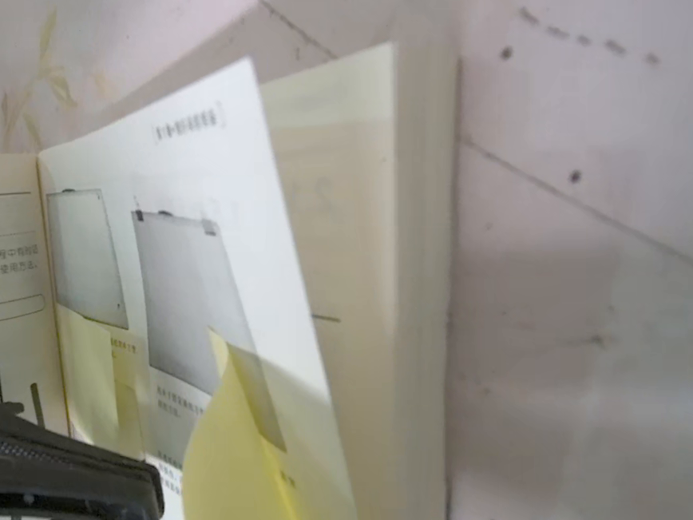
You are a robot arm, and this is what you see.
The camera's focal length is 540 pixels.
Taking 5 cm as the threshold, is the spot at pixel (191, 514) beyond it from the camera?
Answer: Yes
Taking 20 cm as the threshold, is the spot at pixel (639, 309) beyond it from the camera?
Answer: No
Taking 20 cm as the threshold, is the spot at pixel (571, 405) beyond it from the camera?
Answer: No
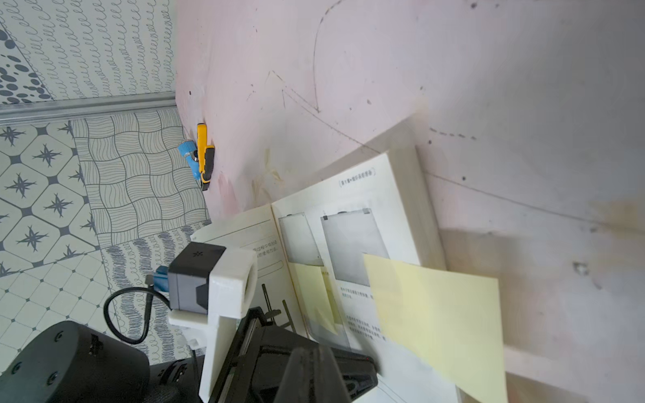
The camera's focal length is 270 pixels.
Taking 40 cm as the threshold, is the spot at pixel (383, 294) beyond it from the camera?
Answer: No
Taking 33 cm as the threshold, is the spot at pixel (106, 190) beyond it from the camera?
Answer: Yes
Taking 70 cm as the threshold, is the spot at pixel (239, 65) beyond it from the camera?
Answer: No
